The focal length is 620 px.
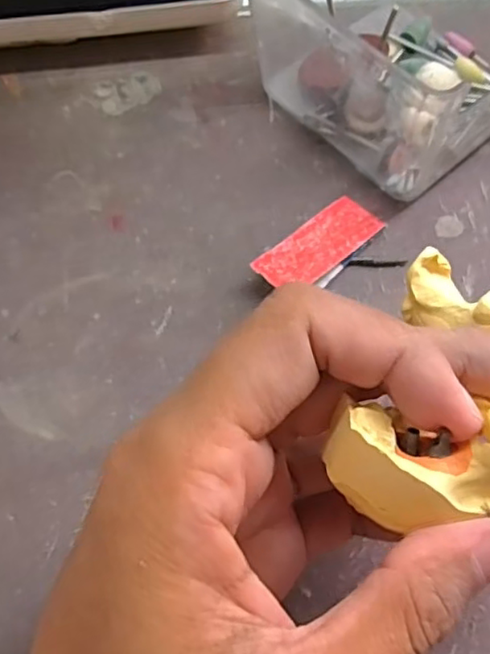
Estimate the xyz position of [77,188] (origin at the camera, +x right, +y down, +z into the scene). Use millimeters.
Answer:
(-62, -52, 253)

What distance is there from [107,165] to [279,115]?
72 mm

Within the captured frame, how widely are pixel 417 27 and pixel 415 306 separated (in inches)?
6.34

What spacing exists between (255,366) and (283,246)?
11.7 centimetres

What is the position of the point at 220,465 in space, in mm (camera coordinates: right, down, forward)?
(-4, 25, 113)

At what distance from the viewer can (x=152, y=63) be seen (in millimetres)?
280

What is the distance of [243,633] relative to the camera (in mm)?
113

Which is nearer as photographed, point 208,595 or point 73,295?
point 208,595

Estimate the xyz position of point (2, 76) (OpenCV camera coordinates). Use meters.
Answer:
(-0.097, -0.101, 0.279)

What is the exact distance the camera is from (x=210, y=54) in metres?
0.28

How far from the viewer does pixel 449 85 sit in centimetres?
24.1

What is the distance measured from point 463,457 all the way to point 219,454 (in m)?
0.05

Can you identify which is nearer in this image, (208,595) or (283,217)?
(208,595)

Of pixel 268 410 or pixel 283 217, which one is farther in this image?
pixel 283 217

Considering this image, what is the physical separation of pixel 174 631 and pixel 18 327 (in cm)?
14.6

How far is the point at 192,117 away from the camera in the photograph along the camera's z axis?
26.6cm

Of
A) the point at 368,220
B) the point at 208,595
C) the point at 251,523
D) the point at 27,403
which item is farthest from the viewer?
the point at 368,220

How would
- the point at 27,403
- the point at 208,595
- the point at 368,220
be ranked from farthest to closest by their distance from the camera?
the point at 368,220
the point at 27,403
the point at 208,595

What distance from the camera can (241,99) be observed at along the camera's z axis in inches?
10.63

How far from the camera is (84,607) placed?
111mm

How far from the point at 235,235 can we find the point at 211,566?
150 mm

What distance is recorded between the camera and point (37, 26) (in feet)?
0.86

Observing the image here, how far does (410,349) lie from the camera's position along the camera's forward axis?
116mm
